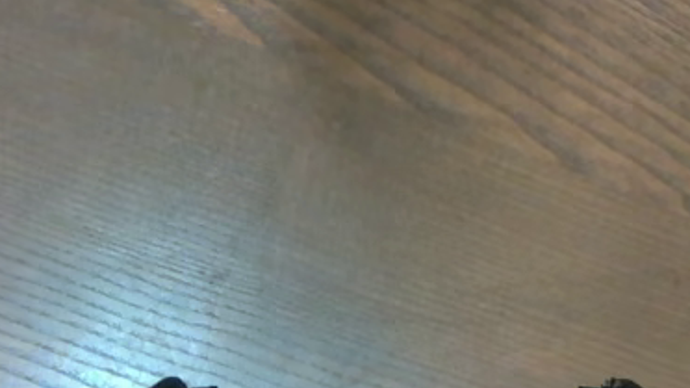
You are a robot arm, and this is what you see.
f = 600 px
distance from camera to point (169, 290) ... 29 cm.
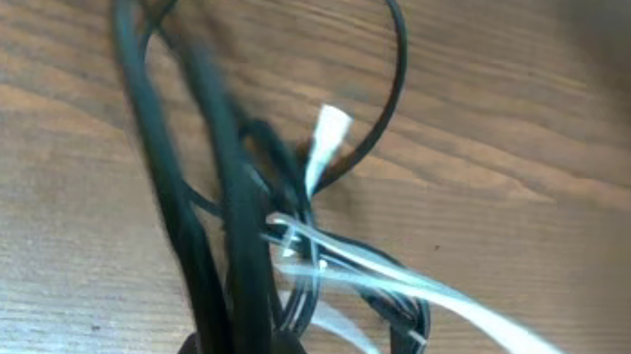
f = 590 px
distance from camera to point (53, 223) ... 27 cm.
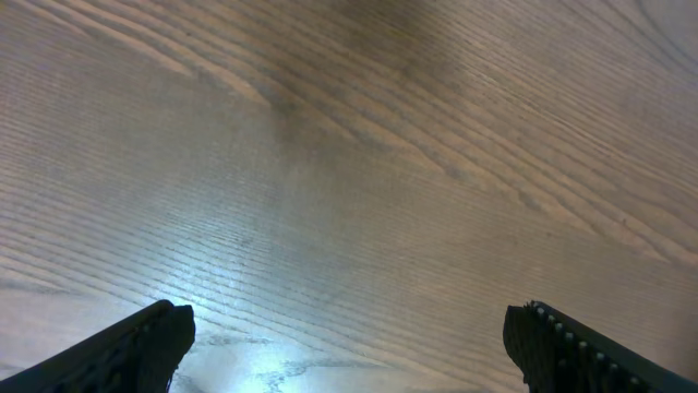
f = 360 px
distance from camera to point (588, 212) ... 36 cm.
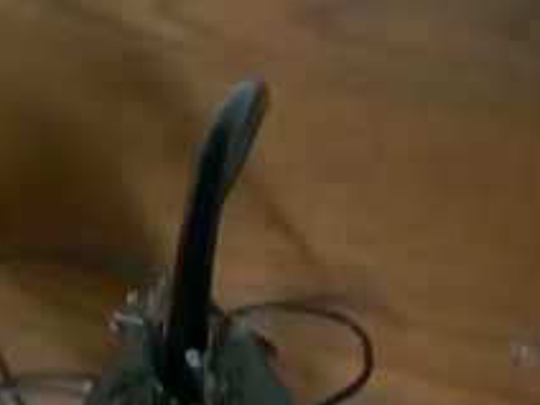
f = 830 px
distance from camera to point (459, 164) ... 55 cm.
